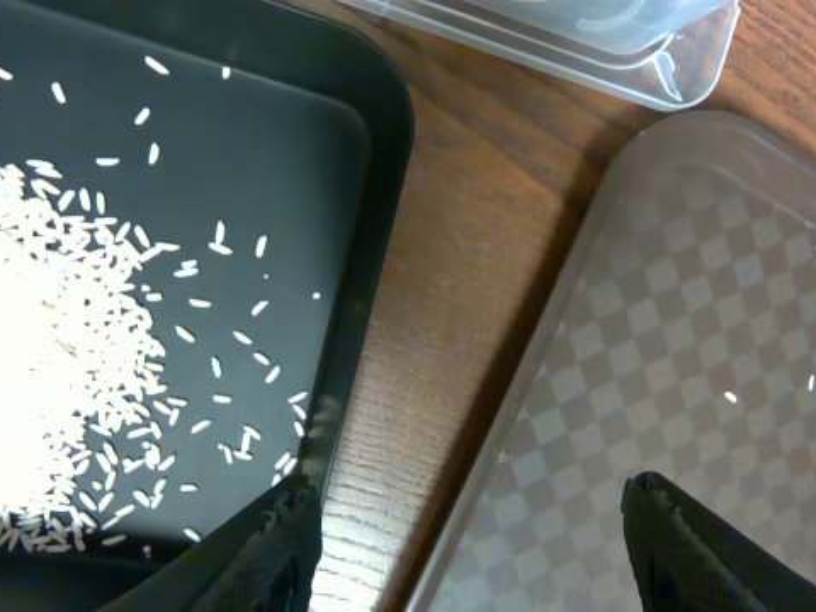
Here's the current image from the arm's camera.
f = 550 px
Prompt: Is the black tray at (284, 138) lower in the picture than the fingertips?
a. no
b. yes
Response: a

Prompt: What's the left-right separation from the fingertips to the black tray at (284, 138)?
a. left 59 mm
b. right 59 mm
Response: a

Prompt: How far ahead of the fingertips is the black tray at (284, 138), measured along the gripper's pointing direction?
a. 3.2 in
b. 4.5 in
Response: b

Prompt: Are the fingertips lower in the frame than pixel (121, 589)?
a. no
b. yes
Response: a

